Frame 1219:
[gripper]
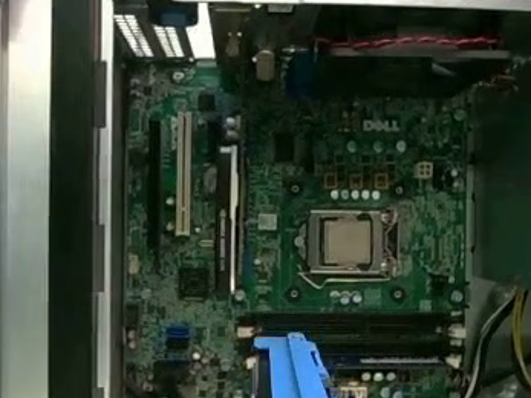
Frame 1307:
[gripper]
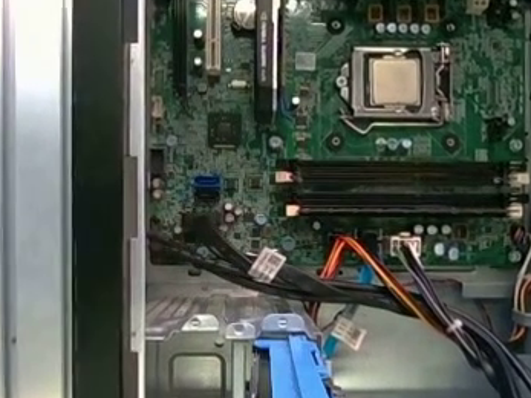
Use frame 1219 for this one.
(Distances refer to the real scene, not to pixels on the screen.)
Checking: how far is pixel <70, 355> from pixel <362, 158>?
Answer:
9.9 inches
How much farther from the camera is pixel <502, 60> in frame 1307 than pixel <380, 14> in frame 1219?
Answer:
4.4 inches
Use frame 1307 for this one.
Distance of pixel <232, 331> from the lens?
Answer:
9.7 inches
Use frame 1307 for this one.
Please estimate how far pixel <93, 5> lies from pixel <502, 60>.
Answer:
10.9 inches
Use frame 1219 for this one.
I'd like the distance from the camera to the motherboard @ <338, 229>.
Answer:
16.9 inches
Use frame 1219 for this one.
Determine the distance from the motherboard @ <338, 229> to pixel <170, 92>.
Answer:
6.0 inches
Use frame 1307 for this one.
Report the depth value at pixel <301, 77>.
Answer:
15.5 inches
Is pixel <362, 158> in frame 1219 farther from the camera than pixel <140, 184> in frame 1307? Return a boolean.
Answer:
true
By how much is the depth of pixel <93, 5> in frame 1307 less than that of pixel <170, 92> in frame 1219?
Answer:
7.9 inches
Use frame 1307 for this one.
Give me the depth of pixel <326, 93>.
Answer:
15.5 inches
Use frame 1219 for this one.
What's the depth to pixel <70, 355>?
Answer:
10.6 inches
